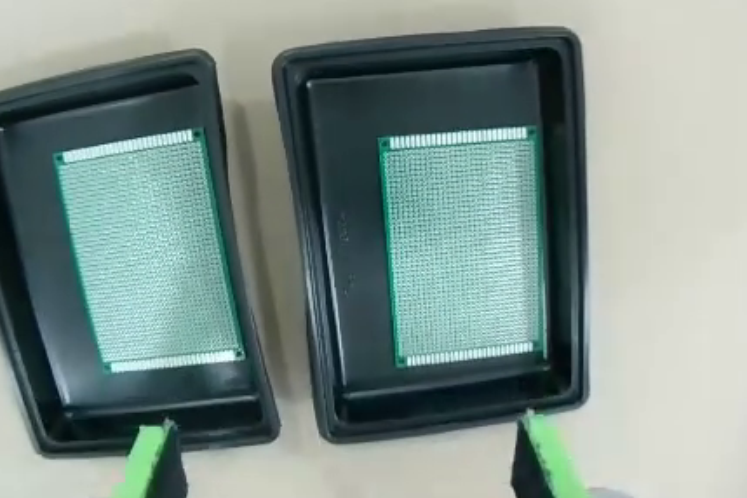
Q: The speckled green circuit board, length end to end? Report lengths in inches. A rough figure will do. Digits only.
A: 5
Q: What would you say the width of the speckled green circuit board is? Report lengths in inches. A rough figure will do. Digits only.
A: 3
